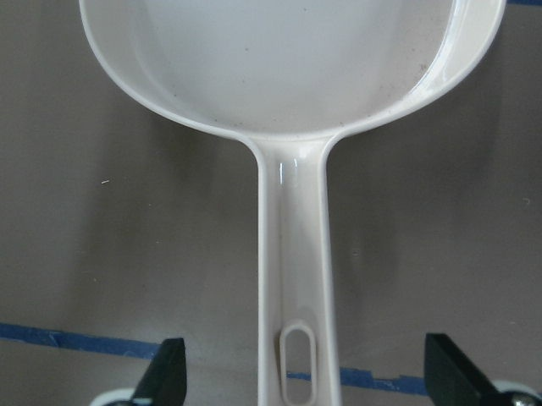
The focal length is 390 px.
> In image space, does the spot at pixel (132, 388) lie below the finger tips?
yes
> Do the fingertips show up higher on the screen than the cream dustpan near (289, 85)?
no
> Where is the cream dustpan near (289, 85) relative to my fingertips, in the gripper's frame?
left by 0.002 m; up by 0.120 m; forward by 0.091 m
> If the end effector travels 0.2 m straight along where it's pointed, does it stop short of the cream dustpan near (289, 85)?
no
